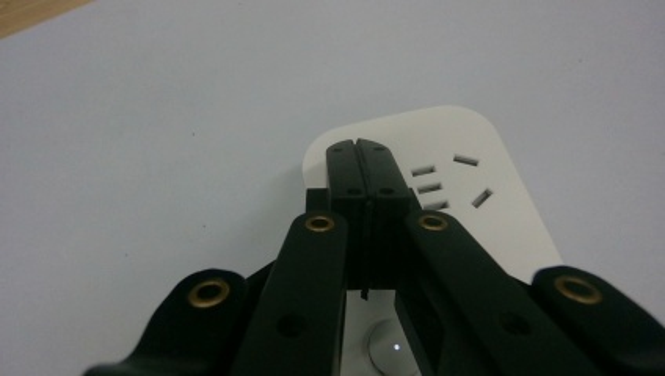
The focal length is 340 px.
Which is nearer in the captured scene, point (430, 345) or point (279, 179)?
point (430, 345)

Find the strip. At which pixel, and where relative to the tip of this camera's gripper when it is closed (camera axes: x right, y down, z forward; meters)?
(471, 196), offset (0.038, 0.007, -0.002)

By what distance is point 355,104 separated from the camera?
0.165 m

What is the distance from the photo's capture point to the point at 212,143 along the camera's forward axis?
0.162 meters

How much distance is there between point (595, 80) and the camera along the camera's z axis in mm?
159

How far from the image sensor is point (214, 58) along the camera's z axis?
0.189m

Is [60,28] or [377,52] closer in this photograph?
[377,52]

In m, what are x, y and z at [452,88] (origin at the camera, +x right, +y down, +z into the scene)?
(0.058, -0.049, 0.165)

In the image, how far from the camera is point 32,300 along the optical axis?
13.6 centimetres

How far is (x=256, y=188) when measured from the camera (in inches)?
5.84

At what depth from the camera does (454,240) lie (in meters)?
0.071

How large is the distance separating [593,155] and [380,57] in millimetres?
108

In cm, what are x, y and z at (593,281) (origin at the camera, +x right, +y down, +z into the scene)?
(4.8, 1.7, 6.2)

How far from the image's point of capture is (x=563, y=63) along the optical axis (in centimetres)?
16.5

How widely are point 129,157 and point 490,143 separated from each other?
15.8cm

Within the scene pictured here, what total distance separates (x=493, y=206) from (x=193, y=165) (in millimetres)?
126

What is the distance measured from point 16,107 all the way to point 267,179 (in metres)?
0.155

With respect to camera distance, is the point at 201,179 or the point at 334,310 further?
the point at 201,179
